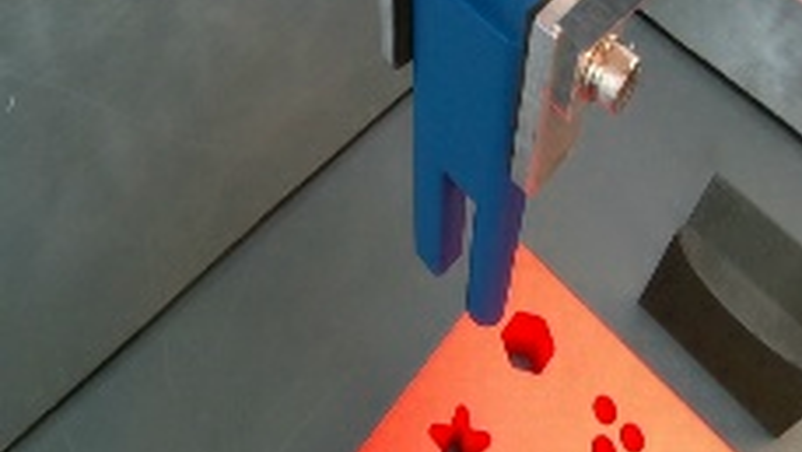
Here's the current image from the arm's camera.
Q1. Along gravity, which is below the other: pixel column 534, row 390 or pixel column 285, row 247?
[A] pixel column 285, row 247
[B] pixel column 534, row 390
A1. A

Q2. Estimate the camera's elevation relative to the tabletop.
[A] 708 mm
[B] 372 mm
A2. B

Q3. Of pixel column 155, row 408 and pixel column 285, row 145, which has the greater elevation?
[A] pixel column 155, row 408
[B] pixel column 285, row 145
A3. B

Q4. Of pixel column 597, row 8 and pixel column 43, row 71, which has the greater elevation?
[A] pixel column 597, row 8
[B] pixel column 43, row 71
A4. A

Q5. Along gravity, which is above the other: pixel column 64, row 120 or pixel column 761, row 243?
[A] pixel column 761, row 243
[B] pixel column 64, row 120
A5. B

